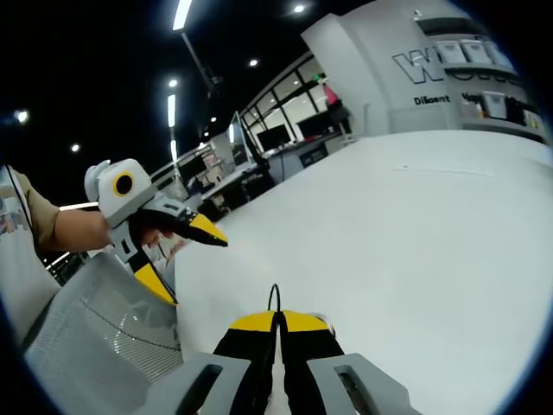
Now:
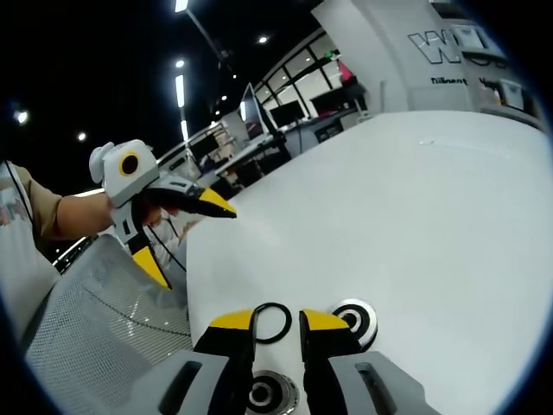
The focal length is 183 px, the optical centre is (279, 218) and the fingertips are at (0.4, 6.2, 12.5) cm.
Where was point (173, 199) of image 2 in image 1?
[167, 226]
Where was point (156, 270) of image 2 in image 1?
[161, 286]
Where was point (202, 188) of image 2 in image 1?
[194, 214]
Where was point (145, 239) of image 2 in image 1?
[145, 257]
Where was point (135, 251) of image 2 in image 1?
[136, 268]
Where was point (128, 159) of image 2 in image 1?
[122, 179]
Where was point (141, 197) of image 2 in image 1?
[137, 217]
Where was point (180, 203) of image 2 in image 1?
[174, 227]
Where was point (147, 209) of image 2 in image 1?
[142, 230]
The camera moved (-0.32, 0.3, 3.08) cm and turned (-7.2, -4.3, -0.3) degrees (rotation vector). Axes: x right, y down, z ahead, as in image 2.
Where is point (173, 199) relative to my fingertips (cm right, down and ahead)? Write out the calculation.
In image 1: (167, 226)
Lens distortion: too large to triangulate
Estimated depth: about 20.1 cm
Right of the camera: about -13.2 cm
Down from the camera: about -2.5 cm
Offset = (right, down, depth) - fingertips = (-13.2, -2.5, 20.1) - (0.4, 6.2, 12.5) = (-13.6, -8.7, 7.6) cm
Between the fingers? no
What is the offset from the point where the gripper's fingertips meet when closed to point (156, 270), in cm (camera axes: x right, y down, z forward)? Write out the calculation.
In image 1: (161, 286)
Lens distortion: too large to triangulate
Estimated depth: about 13.2 cm
Right of the camera: about -10.9 cm
Down from the camera: about 4.6 cm
Offset = (right, down, depth) - fingertips = (-10.9, 4.6, 13.2) - (0.4, 6.2, 12.5) = (-11.3, -1.6, 0.7) cm
Between the fingers? no
